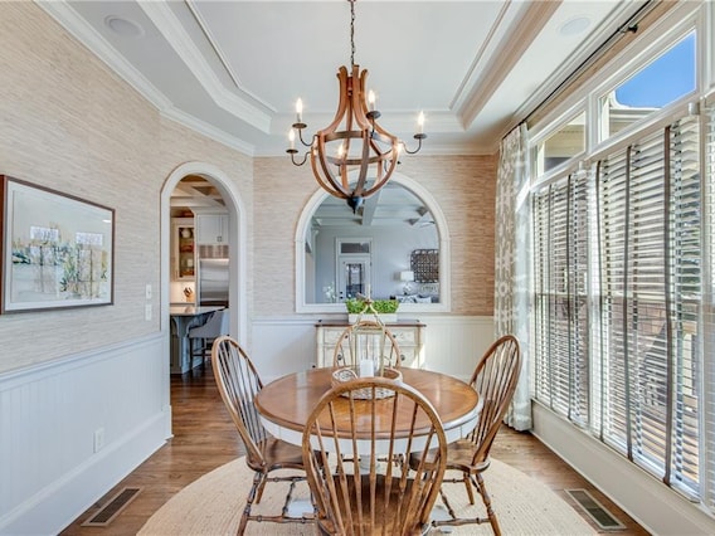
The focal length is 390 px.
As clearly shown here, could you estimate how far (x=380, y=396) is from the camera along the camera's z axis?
6.22 ft

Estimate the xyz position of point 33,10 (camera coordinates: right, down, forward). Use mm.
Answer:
(-1694, -1346, 2042)

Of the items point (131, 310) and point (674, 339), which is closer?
point (674, 339)

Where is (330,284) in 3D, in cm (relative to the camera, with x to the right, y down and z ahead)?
(-70, 44, 1012)

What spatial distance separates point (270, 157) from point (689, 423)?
13.7 ft

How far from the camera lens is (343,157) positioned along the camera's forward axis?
2.17m

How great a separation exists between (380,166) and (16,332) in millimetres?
2105

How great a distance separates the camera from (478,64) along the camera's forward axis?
292 centimetres

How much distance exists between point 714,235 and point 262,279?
12.6 feet

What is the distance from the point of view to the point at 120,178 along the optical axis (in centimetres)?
278

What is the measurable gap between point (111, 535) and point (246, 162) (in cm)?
346

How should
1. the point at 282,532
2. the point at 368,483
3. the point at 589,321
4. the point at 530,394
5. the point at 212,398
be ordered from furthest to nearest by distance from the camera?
the point at 212,398 → the point at 530,394 → the point at 589,321 → the point at 282,532 → the point at 368,483

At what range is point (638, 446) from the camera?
7.08 feet

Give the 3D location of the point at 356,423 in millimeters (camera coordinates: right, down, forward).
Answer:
(-2, 634, 1574)

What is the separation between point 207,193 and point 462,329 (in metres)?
4.34

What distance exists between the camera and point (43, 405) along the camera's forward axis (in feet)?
6.96

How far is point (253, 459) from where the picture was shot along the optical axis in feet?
6.21

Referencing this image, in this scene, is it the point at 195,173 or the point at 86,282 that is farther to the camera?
the point at 195,173

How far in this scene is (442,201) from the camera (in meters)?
4.39

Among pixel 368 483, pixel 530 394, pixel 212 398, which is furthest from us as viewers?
pixel 212 398

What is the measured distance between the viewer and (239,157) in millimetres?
4268

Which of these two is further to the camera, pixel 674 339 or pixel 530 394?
pixel 530 394

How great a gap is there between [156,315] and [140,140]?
1.40 m
